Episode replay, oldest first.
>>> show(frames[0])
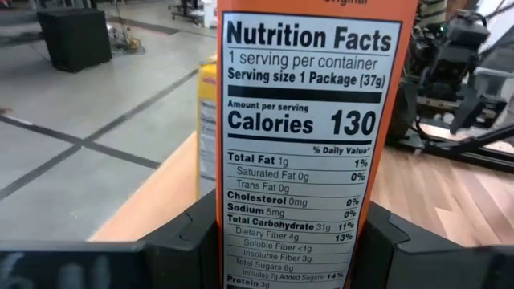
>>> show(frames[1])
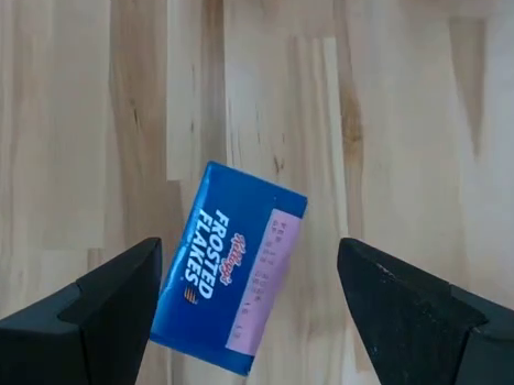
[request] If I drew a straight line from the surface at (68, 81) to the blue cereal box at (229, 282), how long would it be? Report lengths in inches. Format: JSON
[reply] {"result_in": 8.4}
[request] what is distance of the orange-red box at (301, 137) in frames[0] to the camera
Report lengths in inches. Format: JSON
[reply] {"result_in": 2.3}
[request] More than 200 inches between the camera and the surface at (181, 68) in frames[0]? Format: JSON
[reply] {"result": false}
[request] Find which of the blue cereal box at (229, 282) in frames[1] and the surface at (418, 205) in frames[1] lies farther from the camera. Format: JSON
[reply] {"result": "surface at (418, 205) in frames[1]"}
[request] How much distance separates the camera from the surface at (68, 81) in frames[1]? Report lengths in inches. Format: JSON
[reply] {"result_in": 10.0}
